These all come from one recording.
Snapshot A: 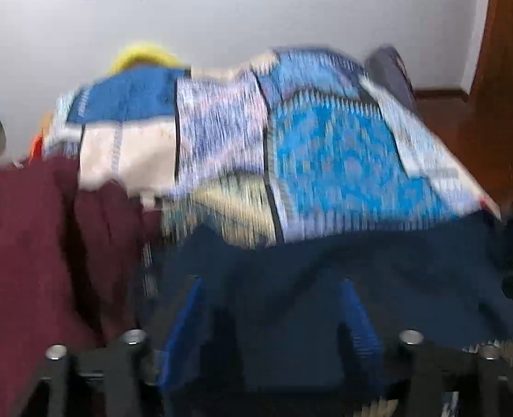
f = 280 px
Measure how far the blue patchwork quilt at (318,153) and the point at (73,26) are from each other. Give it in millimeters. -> approx. 1229 millimeters
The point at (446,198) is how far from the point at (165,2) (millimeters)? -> approx. 1228 millimeters
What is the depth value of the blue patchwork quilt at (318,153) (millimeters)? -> approx. 403 millimeters
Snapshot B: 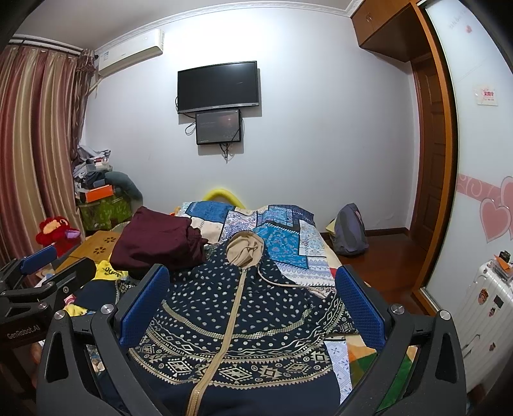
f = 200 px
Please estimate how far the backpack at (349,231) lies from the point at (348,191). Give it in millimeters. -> approx. 405 millimeters
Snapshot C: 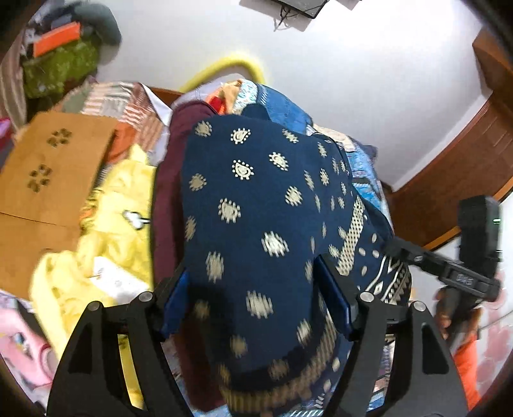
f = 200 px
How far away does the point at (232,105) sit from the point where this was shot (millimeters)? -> approx. 405 millimeters
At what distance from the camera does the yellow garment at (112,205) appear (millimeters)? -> approx. 270 millimeters
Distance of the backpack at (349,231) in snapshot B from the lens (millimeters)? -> approx. 1588 millimeters
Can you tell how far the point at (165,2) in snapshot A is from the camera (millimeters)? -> approx. 919 millimeters
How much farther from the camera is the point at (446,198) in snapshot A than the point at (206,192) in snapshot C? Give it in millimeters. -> 262 millimeters
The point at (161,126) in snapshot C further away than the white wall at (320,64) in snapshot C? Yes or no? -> no
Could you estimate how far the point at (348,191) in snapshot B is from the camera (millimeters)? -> approx. 1747 millimeters
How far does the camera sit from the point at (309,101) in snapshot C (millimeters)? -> approx. 1222 millimeters
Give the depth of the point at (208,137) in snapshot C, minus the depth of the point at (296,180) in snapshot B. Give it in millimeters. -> -1641 millimeters
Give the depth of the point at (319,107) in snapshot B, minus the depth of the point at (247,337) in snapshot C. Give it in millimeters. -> 1442 millimeters
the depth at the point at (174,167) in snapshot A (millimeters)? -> approx. 438 millimeters
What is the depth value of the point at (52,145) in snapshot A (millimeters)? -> approx. 376 millimeters
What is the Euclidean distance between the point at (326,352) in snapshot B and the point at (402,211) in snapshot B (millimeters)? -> approx. 2182 millimeters
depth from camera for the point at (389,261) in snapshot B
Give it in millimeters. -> approx. 1409 millimeters
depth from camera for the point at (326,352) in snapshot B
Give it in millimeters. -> approx. 291 millimeters
